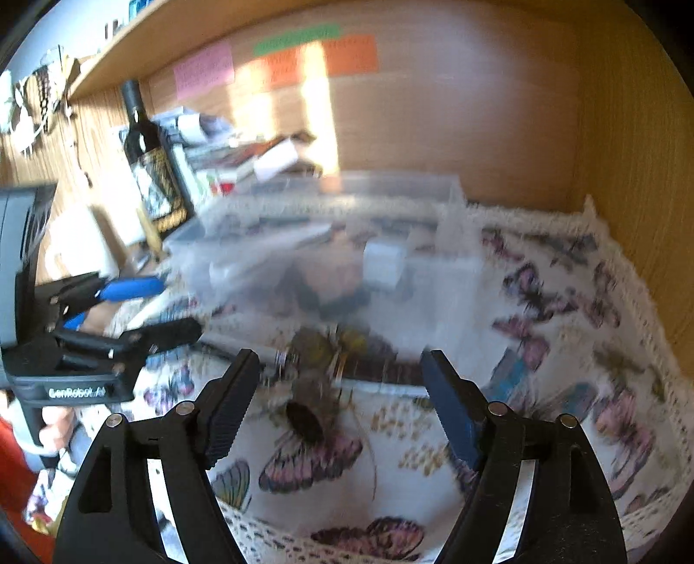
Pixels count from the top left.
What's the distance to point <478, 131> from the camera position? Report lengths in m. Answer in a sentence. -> Point <478, 131> lies at roughly 0.295 metres from the camera.
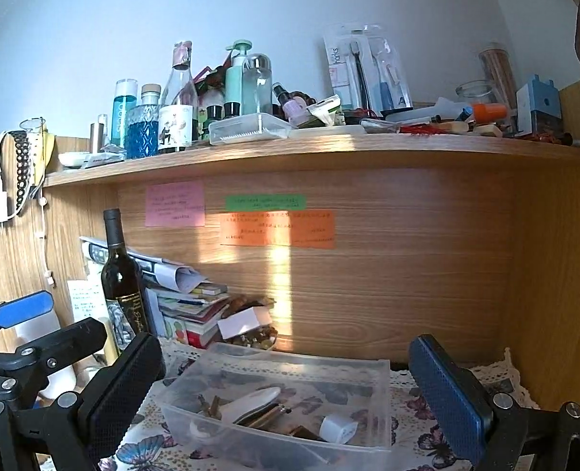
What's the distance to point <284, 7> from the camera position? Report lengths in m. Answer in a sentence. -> Point <284, 7> lies at roughly 0.450 metres from the camera.
